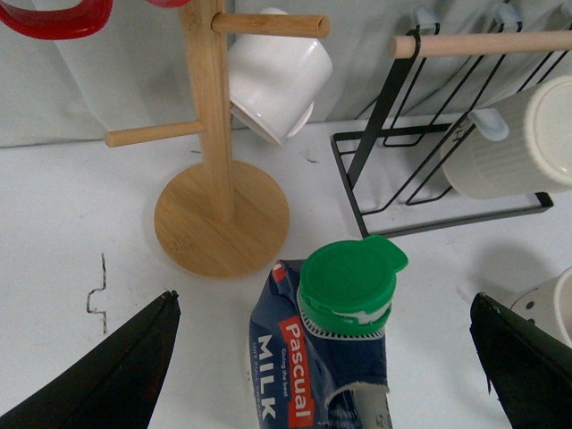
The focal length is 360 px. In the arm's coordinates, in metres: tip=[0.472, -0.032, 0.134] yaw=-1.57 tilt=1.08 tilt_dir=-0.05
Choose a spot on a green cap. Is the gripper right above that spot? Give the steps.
Green cap: pixel (349, 281)
Where the gripper would land: (311, 305)
Error right in the image: about 0.011 m
Error up in the image: about 0.007 m
Image right, in the arm's axes = (cos(yaw), sin(yaw)) = (cos(-1.57), sin(-1.57)) = (0.001, -1.000)
Image up, in the arm's axes = (-sin(yaw), cos(yaw)) = (1.000, 0.001)
Move = error right * image right + error up * image up = 0.011 * (0.001, -1.000) + 0.007 * (1.000, 0.001) = (0.007, -0.011) m
New position = tip + move = (0.472, -0.032) + (0.007, -0.011) = (0.479, -0.043) m
Distance to move = sqrt(0.007^2 + (-0.011)^2) = 0.013 m
Lined up (within 0.02 m)? 0.013 < 0.02, so yes
